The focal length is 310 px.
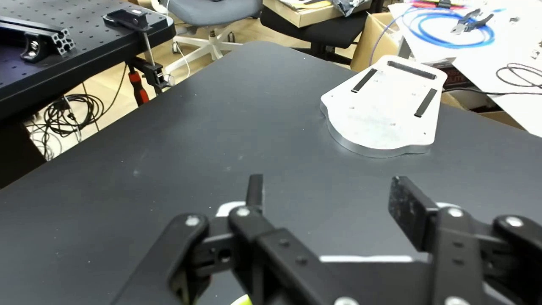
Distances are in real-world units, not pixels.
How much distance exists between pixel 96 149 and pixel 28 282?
7.61 inches

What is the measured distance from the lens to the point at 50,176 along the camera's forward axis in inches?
16.57

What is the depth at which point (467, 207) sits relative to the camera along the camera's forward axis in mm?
404

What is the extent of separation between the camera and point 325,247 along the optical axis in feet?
1.178

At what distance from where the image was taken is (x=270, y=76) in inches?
23.79

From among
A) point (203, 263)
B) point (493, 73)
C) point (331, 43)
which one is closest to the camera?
point (203, 263)

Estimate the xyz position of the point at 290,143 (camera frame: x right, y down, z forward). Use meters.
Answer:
(0.027, -0.015, 0.476)

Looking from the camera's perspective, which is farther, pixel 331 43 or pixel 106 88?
pixel 106 88

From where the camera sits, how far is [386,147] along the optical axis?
45.3 cm

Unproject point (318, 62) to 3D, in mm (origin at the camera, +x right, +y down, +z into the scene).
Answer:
(95, -189, 646)

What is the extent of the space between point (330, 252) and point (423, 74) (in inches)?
17.38

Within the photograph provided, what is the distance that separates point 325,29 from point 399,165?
108.1 centimetres

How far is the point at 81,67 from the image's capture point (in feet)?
1.491

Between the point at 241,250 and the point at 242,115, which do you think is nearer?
the point at 241,250

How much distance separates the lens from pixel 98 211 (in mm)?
384

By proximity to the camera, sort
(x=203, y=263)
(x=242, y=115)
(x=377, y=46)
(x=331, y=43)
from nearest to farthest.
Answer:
(x=203, y=263), (x=242, y=115), (x=377, y=46), (x=331, y=43)

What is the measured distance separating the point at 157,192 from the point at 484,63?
822 millimetres

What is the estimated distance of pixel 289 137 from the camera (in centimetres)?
48.6

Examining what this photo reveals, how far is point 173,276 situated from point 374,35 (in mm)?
1313

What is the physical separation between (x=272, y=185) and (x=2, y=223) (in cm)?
32.7

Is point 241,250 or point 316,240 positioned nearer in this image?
point 241,250

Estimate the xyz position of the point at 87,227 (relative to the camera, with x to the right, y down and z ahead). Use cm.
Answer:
(-22.0, 8.8, 36.9)

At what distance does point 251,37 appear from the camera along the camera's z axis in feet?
7.200
